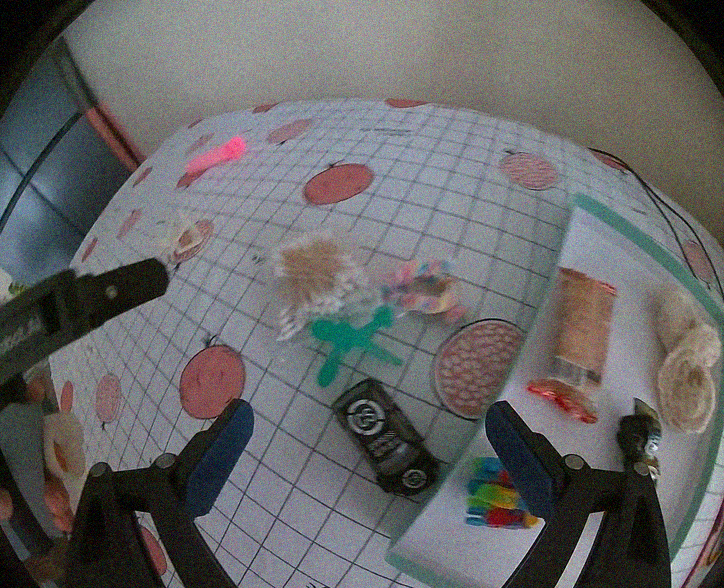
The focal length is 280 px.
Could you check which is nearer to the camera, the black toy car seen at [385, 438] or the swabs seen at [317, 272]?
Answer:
The black toy car
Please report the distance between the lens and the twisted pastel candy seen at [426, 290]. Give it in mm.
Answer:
194 mm
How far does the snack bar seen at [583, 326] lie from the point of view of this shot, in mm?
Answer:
131 mm
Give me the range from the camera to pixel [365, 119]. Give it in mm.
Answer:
356 mm
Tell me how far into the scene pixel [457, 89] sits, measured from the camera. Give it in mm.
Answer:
329 mm
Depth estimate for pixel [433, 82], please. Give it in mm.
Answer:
336 mm
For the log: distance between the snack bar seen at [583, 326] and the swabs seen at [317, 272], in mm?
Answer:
180 mm
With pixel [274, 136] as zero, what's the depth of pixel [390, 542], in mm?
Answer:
-246 mm
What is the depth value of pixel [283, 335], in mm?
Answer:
194 mm
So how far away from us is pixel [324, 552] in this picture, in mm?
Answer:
125 mm
